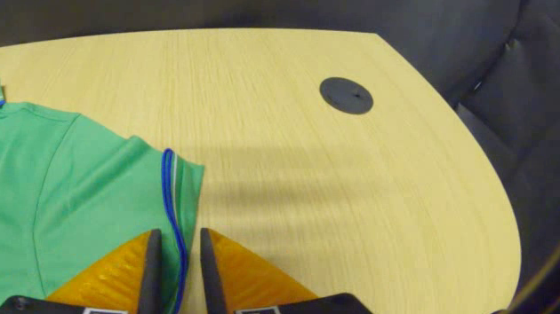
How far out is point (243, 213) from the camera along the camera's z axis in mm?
167

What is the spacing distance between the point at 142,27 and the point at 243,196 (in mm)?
267

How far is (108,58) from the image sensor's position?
0.786 feet

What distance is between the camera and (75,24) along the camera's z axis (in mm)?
239

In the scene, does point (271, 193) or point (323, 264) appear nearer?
point (323, 264)

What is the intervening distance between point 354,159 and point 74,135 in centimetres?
21.1

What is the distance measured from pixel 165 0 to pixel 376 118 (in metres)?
0.27

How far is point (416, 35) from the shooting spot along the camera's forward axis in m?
0.40

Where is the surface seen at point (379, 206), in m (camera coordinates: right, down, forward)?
(0.071, 0.039, 0.189)

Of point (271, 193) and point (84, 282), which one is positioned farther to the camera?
point (271, 193)

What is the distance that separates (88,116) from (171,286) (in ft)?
0.53

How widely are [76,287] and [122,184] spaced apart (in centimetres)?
9.3

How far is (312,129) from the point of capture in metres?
0.23

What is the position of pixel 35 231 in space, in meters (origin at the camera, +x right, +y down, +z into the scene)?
(-0.132, 0.058, 0.116)

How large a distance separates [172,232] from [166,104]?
12.3 cm

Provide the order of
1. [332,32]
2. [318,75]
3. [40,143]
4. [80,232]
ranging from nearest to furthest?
[80,232], [40,143], [318,75], [332,32]

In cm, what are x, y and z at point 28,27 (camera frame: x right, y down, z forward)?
(-29.4, -17.5, 21.2)

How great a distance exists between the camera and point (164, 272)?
0.13 meters

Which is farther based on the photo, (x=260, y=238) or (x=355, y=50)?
(x=355, y=50)

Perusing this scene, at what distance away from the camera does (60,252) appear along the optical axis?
0.12 m

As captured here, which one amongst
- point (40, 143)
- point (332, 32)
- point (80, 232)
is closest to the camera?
point (80, 232)

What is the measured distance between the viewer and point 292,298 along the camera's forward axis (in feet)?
0.31

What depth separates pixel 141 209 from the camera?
0.491 ft
